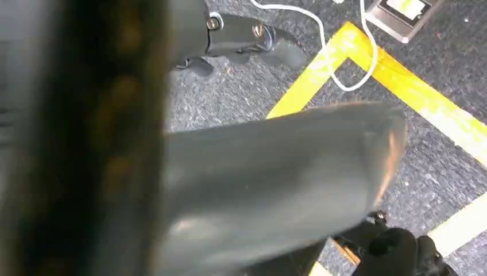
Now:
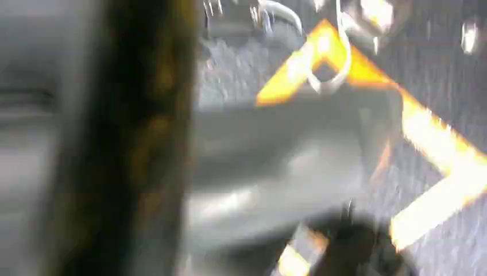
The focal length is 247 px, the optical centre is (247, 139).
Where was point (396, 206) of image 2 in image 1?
[434, 218]
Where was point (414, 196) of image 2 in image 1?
[457, 207]
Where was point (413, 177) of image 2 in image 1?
[454, 187]
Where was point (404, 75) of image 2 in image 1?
[437, 75]
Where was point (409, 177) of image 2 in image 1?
[449, 187]
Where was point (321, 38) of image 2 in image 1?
[345, 39]
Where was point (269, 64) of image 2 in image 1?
[290, 69]
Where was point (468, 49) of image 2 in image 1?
out of view
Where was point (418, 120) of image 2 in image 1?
[456, 124]
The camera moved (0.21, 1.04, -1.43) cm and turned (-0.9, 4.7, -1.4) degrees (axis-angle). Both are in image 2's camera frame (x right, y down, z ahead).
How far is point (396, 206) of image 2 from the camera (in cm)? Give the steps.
Match in image 1: (434, 218)
Lens distortion: small
With the camera's turn undone = (434, 218) rotated by (0.9, -4.7, 1.4) degrees = (401, 214)
Disparity in y = 214 - 206 = 8 px, too small to triangulate
Depth ≈ 45.9 cm
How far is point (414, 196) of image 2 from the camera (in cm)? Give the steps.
Match in image 1: (457, 207)
Lens distortion: small
With the camera's turn undone = (457, 207) rotated by (0.9, -4.7, 1.4) degrees = (422, 203)
Disparity in x = 422 - 414 = 8 px, too small to triangulate
Depth ≈ 44.9 cm
